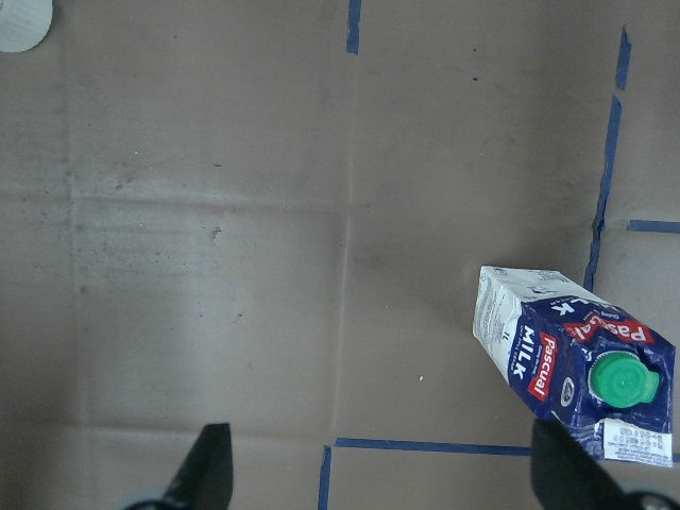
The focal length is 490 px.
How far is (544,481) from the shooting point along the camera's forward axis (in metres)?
0.136

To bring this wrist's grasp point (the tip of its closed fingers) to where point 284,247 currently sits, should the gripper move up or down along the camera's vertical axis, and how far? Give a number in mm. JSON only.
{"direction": "up", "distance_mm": 67}

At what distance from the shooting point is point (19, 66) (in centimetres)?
42.2

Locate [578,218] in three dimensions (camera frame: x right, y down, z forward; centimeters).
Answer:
(21.8, -3.5, 45.3)

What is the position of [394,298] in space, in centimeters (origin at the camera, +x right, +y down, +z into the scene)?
(5.1, 3.9, 46.7)

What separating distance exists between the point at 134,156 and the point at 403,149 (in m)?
0.239

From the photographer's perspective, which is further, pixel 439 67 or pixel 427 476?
pixel 427 476

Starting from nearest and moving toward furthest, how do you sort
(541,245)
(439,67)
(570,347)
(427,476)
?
1. (570,347)
2. (439,67)
3. (541,245)
4. (427,476)

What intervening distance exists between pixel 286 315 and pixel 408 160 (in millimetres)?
183

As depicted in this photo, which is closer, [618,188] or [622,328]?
[622,328]

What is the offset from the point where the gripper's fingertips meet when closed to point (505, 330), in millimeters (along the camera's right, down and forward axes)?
(114, 0, 220)

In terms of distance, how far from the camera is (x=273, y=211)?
17.71 inches

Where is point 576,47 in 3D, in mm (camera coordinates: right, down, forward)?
(202, -180, 422)

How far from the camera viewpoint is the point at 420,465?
0.505 meters

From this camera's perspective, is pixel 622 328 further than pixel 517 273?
No

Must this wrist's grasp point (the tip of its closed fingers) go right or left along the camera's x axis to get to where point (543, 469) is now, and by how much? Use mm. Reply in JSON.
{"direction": "right", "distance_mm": 44}

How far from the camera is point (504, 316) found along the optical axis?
1.263 ft

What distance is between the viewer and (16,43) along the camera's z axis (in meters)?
0.414

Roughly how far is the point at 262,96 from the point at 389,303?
0.220 m

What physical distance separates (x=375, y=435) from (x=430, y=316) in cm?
13.6

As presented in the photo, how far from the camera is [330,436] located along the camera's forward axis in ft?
1.631

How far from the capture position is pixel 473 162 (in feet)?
1.448

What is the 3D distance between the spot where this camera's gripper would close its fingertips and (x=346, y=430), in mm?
356

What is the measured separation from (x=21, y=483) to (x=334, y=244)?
0.410 m

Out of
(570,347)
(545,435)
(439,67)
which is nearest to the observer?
(545,435)

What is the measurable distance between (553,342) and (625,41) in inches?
11.13

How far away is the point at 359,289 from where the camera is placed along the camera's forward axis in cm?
46.5
